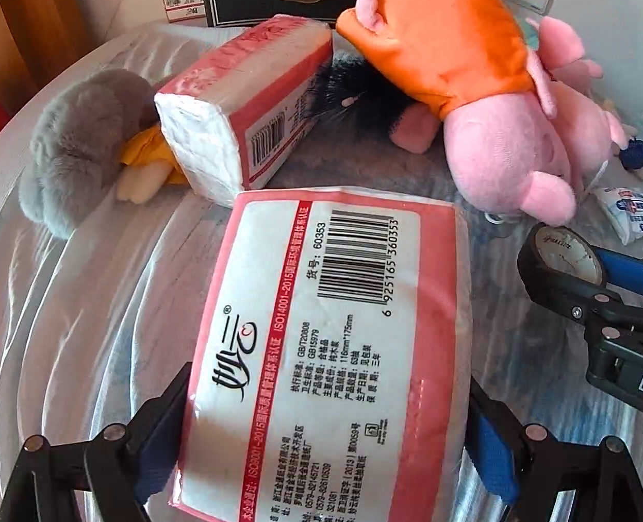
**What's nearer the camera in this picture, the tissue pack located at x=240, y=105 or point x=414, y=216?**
Point x=414, y=216.

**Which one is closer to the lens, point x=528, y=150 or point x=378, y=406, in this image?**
Point x=378, y=406.

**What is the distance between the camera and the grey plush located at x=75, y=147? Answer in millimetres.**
141 mm.

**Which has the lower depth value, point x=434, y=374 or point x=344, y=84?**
Point x=434, y=374.

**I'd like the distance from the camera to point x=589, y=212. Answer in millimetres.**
207 mm.

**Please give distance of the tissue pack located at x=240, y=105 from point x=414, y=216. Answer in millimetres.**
91 mm.

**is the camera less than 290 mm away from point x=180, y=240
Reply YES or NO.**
YES.

